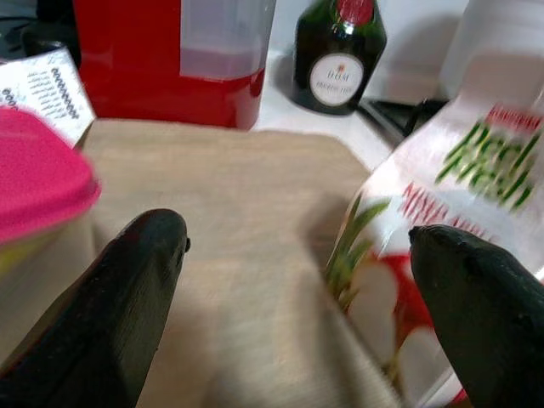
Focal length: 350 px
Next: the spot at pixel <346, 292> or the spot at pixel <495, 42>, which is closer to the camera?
spot at pixel <346, 292>
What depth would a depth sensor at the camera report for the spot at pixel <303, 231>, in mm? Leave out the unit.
204
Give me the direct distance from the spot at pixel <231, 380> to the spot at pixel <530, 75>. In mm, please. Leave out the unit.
149
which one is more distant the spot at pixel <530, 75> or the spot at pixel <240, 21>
spot at pixel <240, 21>
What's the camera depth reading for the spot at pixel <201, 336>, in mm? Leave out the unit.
135
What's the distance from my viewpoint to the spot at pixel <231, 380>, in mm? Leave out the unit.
124
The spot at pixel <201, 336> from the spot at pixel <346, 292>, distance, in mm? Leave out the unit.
66
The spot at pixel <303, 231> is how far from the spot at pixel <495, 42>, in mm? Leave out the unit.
268
